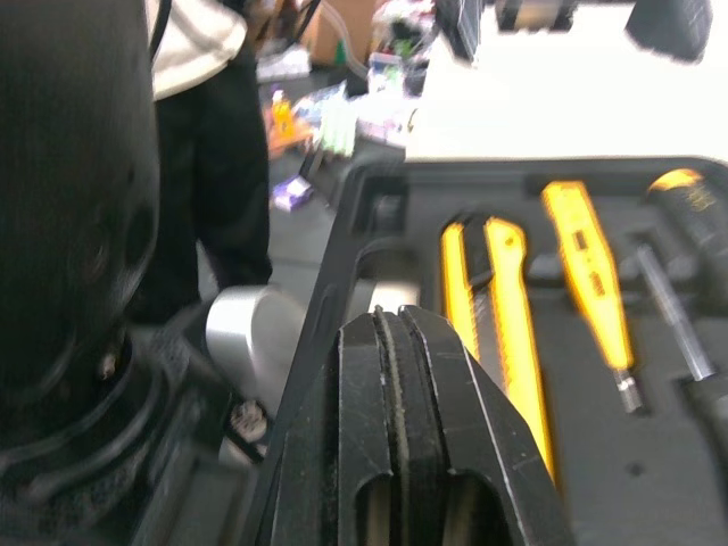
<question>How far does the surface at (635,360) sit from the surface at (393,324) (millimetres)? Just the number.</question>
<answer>113</answer>
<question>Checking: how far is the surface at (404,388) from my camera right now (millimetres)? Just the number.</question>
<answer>67</answer>
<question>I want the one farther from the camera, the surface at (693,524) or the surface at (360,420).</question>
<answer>surface at (693,524)</answer>
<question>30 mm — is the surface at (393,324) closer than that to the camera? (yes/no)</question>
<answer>no</answer>
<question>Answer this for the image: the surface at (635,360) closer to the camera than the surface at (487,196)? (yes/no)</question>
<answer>yes</answer>
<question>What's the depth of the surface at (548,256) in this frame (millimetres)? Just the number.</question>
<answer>190</answer>
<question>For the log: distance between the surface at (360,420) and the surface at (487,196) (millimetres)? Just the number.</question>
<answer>183</answer>
